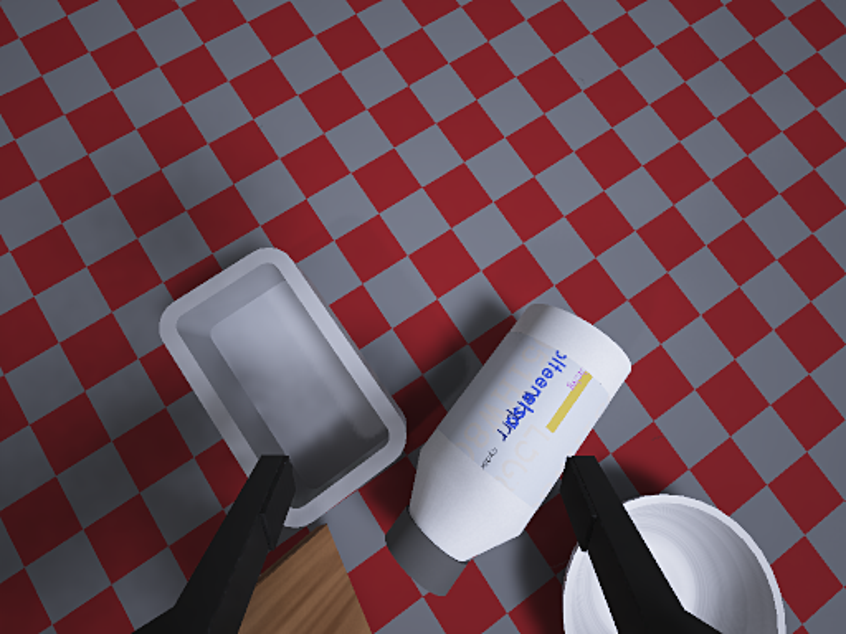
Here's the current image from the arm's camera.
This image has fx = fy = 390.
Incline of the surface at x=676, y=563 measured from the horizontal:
1 deg
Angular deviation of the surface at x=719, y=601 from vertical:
50 deg
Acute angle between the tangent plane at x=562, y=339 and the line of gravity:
66 deg
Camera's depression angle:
80 deg
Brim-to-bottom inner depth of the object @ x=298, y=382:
3 cm
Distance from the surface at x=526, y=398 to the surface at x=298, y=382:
10 cm
